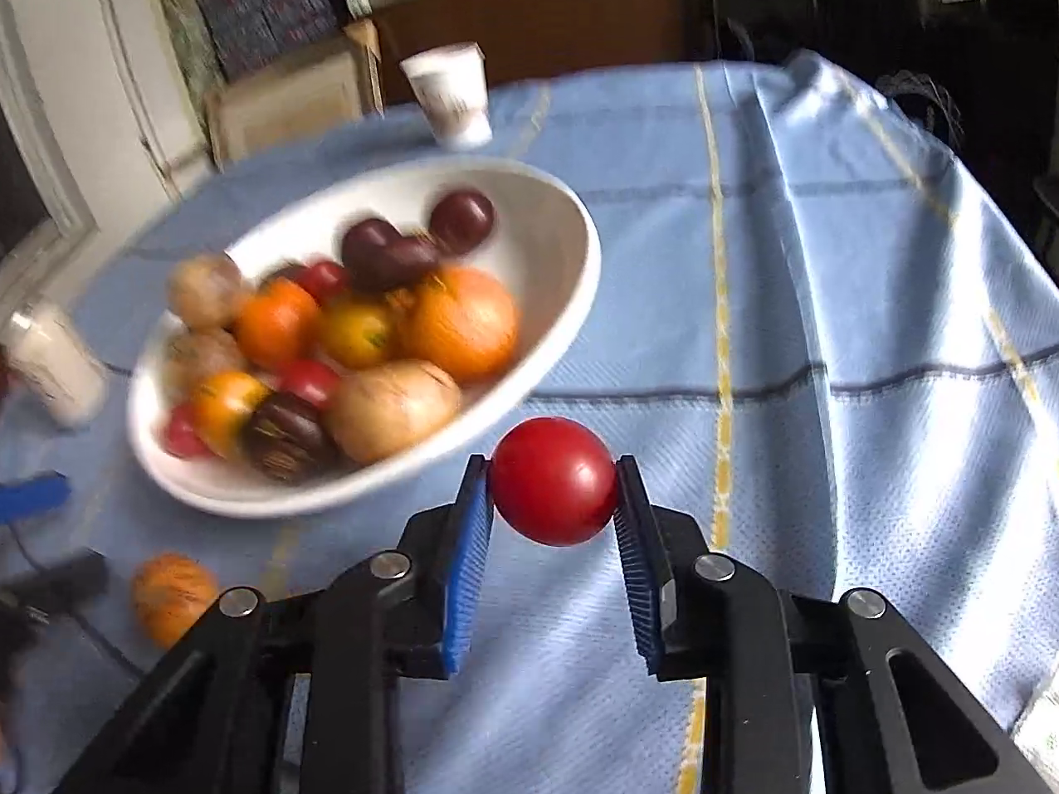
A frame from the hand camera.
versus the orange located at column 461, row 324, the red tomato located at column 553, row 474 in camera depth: closer
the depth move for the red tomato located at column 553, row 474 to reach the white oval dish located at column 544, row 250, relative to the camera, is farther
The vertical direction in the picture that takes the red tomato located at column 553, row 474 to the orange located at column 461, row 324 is up.
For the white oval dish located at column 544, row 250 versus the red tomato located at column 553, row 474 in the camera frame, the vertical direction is up.
